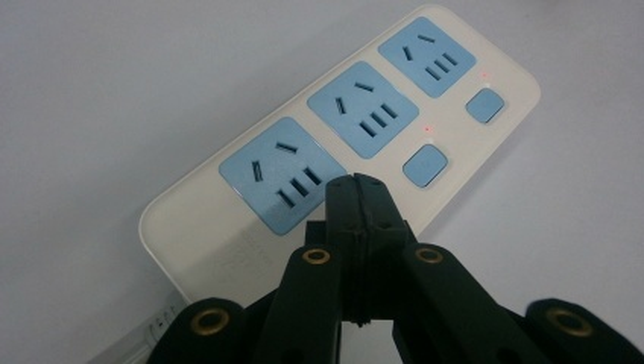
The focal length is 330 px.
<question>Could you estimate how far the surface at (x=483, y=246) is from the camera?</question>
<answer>15 centimetres.</answer>
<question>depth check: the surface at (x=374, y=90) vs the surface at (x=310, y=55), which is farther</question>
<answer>The surface at (x=310, y=55).</answer>
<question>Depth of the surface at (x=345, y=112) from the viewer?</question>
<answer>13 centimetres.</answer>
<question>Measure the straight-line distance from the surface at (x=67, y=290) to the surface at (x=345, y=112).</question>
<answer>13 centimetres.</answer>
